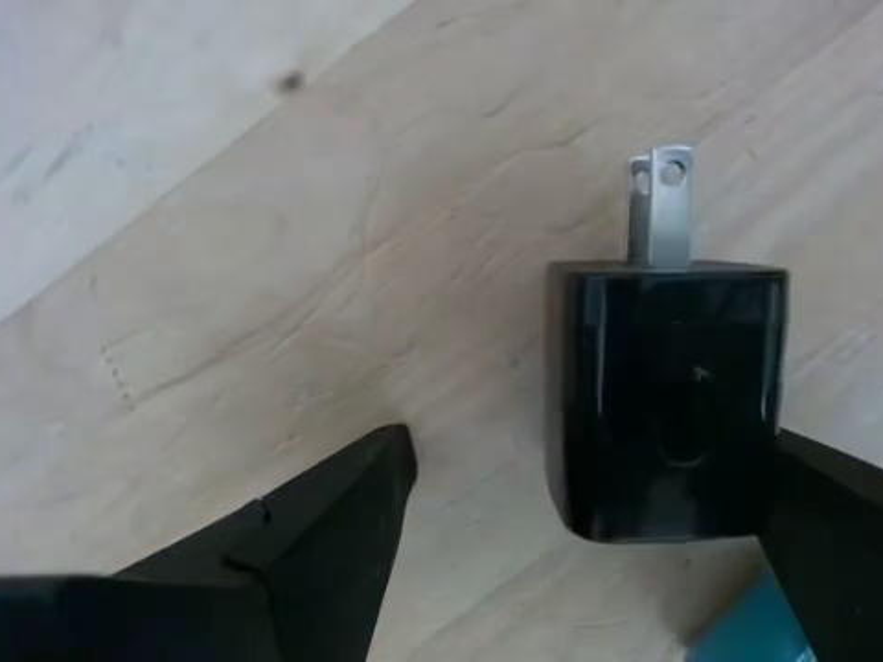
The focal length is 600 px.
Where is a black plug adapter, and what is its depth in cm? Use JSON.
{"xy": [668, 398], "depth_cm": 8.3}
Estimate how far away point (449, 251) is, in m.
0.108
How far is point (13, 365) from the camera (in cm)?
10.3
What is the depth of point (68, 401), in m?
0.105
